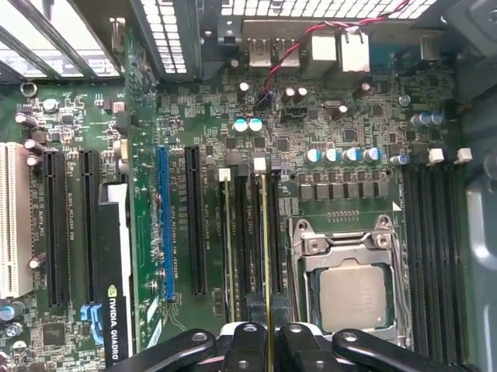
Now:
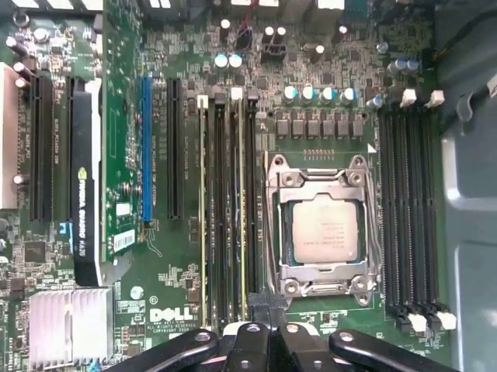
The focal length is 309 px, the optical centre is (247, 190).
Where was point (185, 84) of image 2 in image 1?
[202, 149]
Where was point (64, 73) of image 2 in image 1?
[76, 143]
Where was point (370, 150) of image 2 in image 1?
[394, 209]
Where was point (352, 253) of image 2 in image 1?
[381, 319]
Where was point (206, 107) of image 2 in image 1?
[228, 180]
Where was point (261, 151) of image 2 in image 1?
[284, 216]
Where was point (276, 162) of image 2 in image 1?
[300, 226]
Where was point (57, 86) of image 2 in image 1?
[69, 158]
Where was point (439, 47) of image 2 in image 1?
[464, 101]
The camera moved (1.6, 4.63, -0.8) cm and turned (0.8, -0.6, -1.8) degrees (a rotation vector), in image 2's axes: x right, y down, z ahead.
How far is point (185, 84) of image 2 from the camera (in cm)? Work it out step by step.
Match in image 1: (202, 149)
Lens distortion: small
With the camera's turn undone = (202, 149) rotated by (-0.8, 0.6, 1.8) degrees = (207, 152)
Disparity in y = 152 - 84 = 68 px
Pixels from centre = 152 - 190 = -38 px
Depth = (focal length × move down - pixels from centre × move ahead) / disparity = (309 × 4.63 - (-38) × (-0.8)) / 68 = (1430.67 - 30.4) / 68 = 1400.27 / 68 = 20.6 cm
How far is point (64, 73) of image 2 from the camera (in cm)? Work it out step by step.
Match in image 1: (76, 143)
Lens distortion: small
With the camera's turn undone = (76, 143) rotated by (-0.8, 0.6, 1.8) degrees = (82, 142)
Disparity in y = 142 - 73 = 69 px
Pixels from centre = 142 - 190 = -48 px
Depth = (focal length × move down - pixels from centre × move ahead) / disparity = (309 × 4.63 - (-48) × (-0.8)) / 69 = (1430.67 - 38.4) / 69 = 1392.27 / 69 = 20.2 cm
